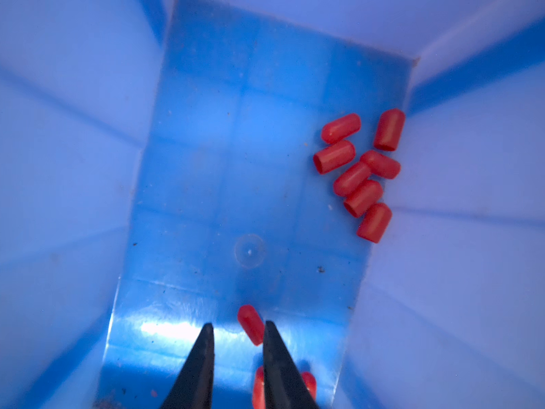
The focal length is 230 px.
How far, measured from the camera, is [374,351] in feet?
0.378

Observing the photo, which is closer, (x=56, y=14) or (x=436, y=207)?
(x=56, y=14)

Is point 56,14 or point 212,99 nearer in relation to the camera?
point 56,14

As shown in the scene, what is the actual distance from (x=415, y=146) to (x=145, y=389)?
179 millimetres

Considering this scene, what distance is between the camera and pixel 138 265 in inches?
4.38

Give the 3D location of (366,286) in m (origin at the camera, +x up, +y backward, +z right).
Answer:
(-0.041, -0.129, 0.048)

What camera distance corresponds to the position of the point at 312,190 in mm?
126

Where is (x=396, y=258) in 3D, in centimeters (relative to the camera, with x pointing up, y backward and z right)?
(-2.3, -11.5, 5.6)

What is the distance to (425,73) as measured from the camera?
12.3 centimetres

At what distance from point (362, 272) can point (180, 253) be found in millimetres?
98

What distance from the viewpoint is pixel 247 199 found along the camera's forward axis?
0.120 meters

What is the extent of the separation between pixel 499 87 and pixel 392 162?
1.70 inches

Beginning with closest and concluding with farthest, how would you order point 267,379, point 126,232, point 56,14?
point 56,14 → point 267,379 → point 126,232

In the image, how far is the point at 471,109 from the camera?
0.314 ft

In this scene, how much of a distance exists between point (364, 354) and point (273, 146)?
107 millimetres

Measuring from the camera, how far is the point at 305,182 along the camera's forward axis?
0.410 ft

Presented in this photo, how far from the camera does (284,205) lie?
0.123 m

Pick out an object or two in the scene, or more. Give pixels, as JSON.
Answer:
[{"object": "blue bin", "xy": [31, 177]}]
